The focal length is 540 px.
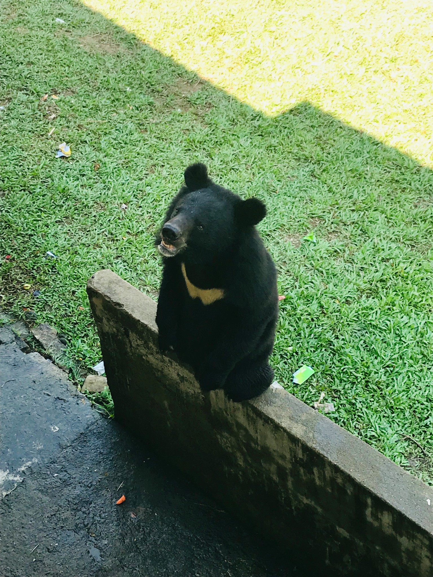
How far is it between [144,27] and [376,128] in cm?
379

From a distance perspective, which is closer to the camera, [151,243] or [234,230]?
[234,230]

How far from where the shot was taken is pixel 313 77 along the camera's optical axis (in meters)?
6.68

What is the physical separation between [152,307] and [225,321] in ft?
1.72

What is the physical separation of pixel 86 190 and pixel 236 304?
3.34 metres

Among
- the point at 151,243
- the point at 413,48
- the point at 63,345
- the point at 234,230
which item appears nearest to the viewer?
the point at 234,230

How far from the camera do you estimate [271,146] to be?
5824 mm

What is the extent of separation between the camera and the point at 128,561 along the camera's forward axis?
110 inches

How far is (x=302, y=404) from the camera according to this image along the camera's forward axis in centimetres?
238

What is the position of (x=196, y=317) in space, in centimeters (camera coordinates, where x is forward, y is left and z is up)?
(251, 9, -14)

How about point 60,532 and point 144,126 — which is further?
point 144,126

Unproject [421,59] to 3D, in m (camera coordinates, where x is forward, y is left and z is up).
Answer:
(6.73, -2.57, 2.87)

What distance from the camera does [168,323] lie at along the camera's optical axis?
100 inches

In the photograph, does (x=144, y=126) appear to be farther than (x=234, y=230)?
Yes

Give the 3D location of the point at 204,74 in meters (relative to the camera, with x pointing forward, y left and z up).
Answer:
(6.89, 0.15, 2.75)

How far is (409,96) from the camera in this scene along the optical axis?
633cm

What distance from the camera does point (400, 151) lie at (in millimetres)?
5730

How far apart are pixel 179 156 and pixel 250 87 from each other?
1735 millimetres

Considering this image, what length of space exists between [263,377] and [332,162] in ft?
12.2

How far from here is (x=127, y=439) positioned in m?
3.41

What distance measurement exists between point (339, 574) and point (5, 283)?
3.17m

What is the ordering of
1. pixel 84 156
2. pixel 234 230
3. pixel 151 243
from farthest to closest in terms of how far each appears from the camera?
pixel 84 156 > pixel 151 243 > pixel 234 230

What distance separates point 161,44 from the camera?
7.37 metres
